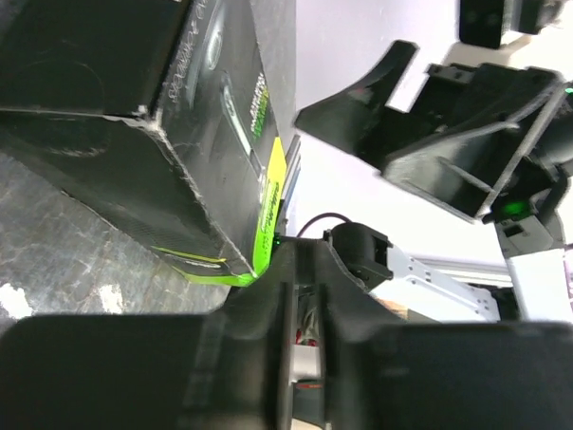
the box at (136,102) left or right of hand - Left.
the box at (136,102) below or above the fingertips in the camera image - Above.
